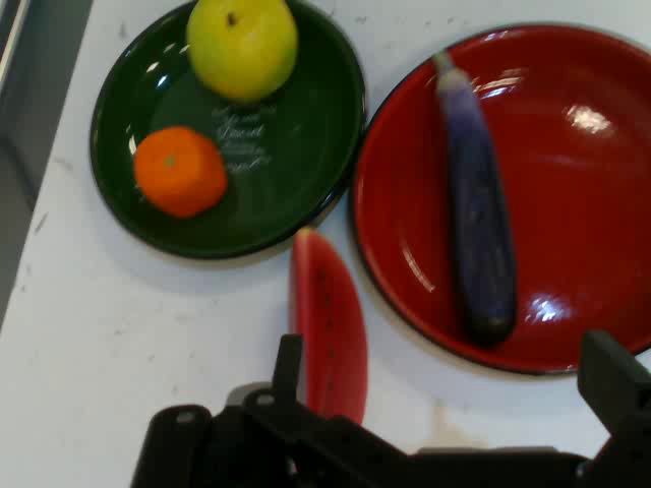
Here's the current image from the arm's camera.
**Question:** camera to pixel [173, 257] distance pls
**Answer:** about 49.1 cm

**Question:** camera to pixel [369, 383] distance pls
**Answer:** about 43.4 cm

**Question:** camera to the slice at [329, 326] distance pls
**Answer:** about 39.1 cm

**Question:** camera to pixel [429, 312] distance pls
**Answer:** about 42.9 cm

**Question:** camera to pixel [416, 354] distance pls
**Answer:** about 43.3 cm

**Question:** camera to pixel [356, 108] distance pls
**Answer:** about 46.1 cm

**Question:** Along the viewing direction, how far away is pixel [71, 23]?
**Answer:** about 61.2 cm

